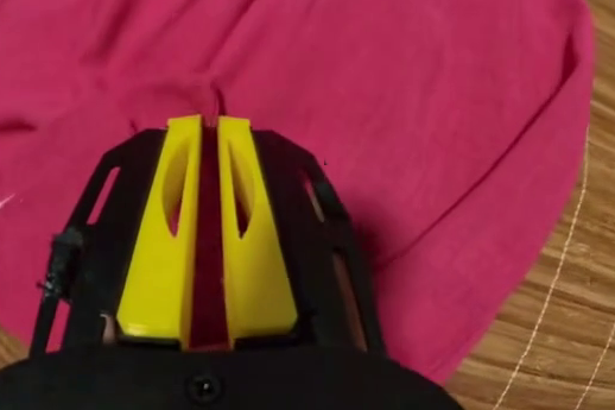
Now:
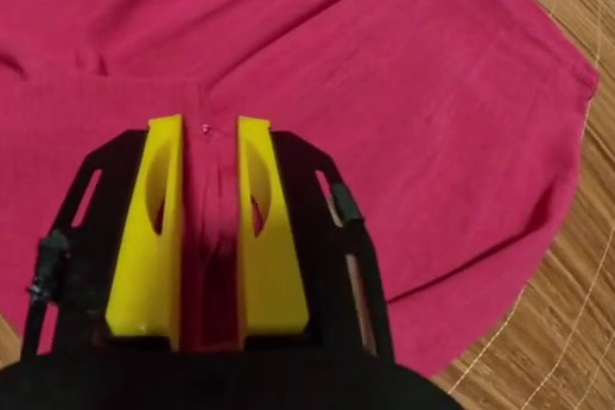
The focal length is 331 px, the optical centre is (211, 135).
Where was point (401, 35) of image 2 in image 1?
out of view
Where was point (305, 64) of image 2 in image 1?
[284, 15]
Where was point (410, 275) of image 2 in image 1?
[465, 172]
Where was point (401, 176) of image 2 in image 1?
[418, 81]
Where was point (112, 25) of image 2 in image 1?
[97, 54]
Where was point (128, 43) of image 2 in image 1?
[117, 63]
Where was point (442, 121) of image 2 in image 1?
[436, 14]
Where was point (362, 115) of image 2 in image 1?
[357, 39]
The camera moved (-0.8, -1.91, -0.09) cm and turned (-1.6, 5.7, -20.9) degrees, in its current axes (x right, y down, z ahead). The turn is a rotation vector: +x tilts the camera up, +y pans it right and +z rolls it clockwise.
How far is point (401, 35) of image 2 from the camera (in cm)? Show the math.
Same point in image 1: out of view, so can't triangulate
Estimated depth ≈ 20.6 cm
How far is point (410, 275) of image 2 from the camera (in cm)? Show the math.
Same point in image 1: (465, 172)
Lens distortion: too large to triangulate
Estimated depth ≈ 16.2 cm
